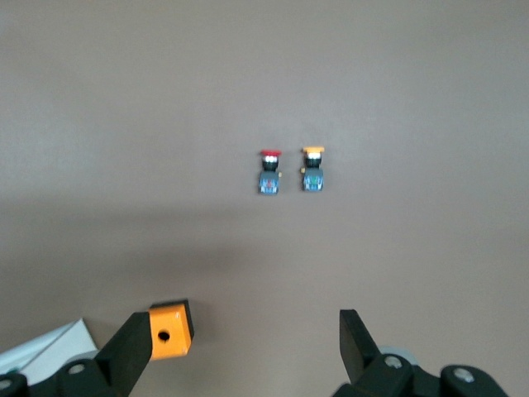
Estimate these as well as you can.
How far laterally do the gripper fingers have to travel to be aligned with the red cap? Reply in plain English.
Approximately 17 millimeters to the right.
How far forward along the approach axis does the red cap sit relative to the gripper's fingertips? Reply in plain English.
I'd say 417 millimeters.
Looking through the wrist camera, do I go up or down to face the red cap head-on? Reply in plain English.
Should be up.
